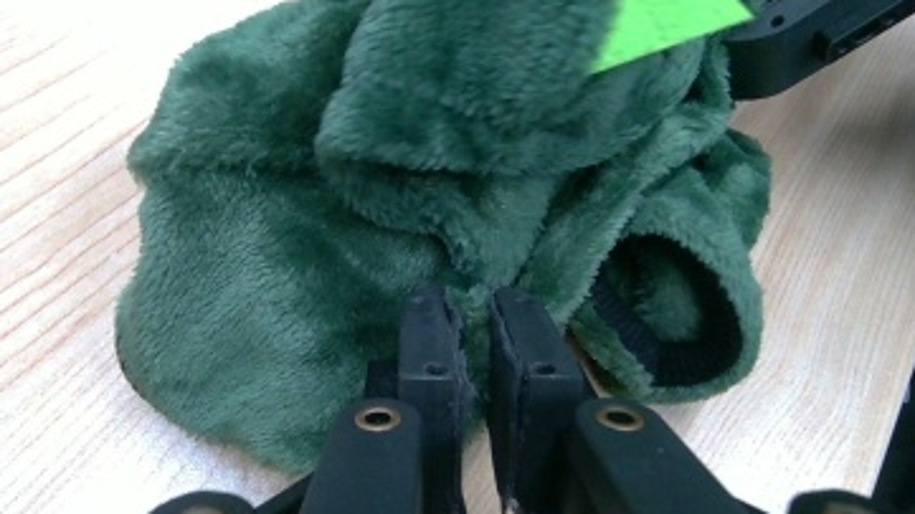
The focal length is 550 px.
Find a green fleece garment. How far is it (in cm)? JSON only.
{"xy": [381, 226], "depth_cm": 10.6}
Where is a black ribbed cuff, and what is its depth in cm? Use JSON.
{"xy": [665, 350], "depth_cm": 13.4}
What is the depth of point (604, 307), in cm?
13.0
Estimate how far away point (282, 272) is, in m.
0.11
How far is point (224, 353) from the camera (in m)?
0.11
